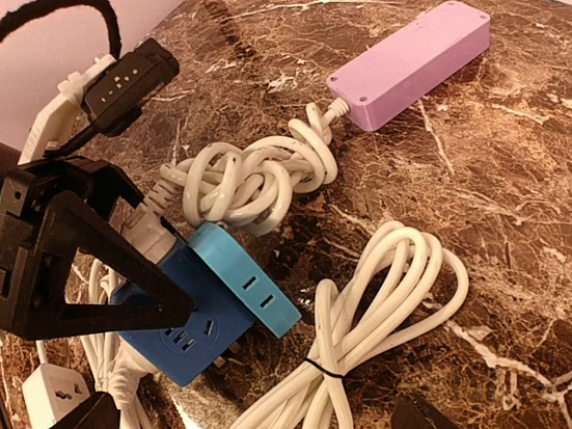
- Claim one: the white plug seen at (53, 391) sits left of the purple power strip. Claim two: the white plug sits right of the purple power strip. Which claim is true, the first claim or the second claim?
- The first claim.
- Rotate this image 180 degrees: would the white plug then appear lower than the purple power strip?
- No.
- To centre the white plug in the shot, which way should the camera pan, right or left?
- Left.
